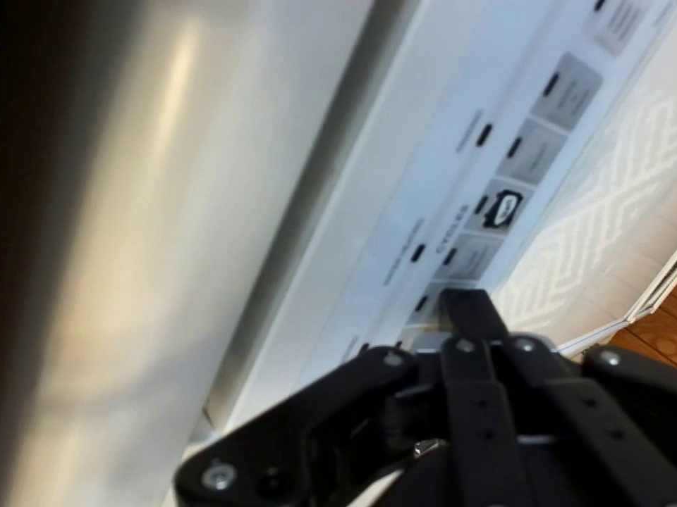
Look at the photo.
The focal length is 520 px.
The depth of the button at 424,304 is 0.164 m.
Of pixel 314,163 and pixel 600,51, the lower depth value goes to pixel 314,163.
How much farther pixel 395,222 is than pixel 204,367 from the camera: 0.031 m.
